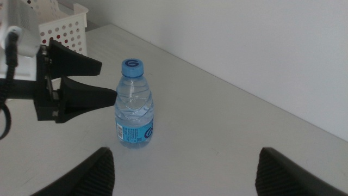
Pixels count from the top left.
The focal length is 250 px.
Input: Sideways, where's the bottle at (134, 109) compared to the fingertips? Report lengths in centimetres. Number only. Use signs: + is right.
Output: -6.5
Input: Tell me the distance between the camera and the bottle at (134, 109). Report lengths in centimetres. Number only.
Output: 36.7
